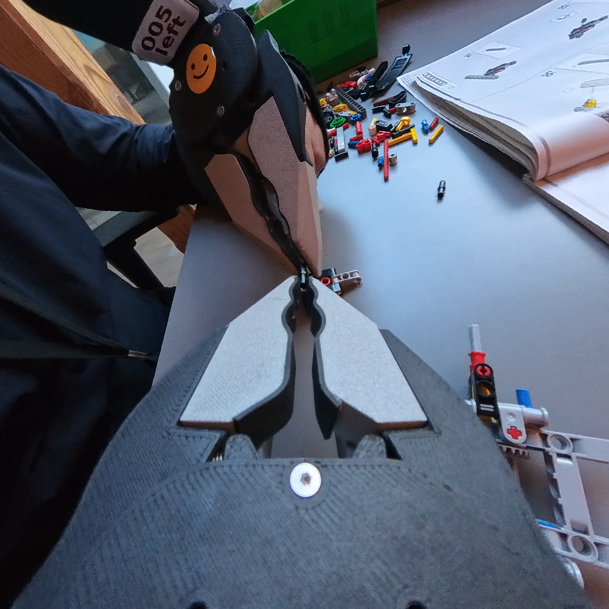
What's the straight distance from the spot at pixel <605, 28> over to the small brick assembly at <343, 280>?
Answer: 336 mm
If I'm looking through this camera, how far away is the spot at pixel <605, 28>?
Answer: 231 mm
For this image, is the camera closer to the spot at pixel <574, 526> or not, when compared with the small brick assembly at <343, 280>?
Answer: Yes
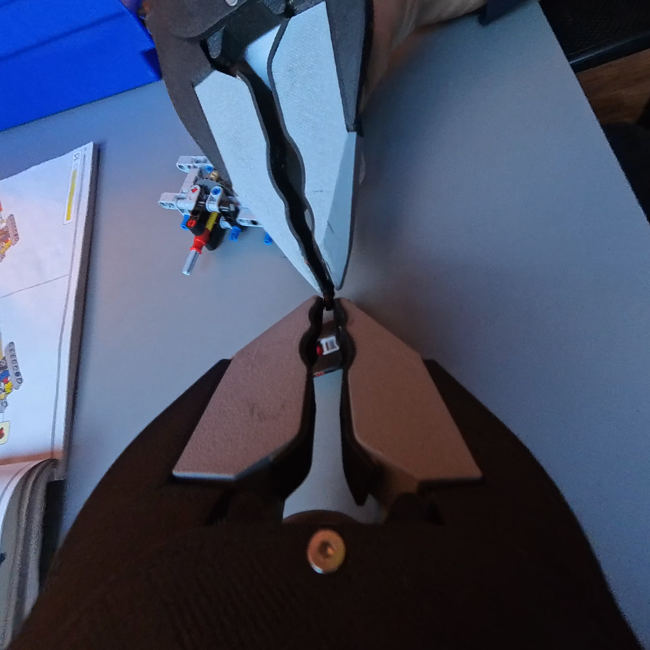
What's the straight distance from the spot at pixel <635, 319> over to the blue bin at <33, 46>?
Answer: 449 mm
If I'm looking through this camera, how far away is the blue bin at <33, 46>?
Answer: 261 mm
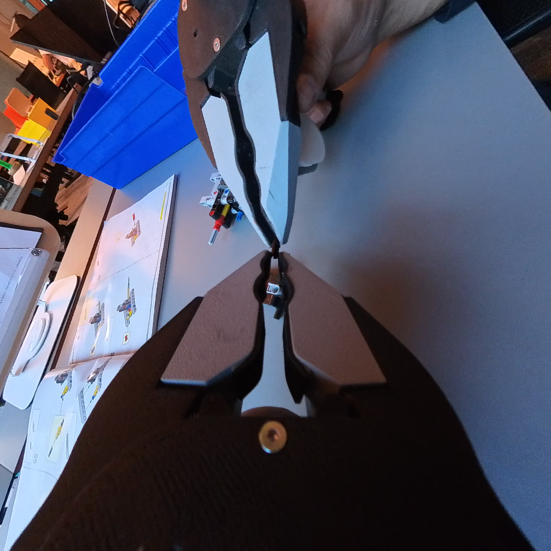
What's the straight distance from the blue bin at <134, 119> over to the spot at pixel <150, 379>?
Answer: 397 mm
If I'm looking through this camera, how far away is the spot at pixel <67, 33>?
Answer: 665 mm
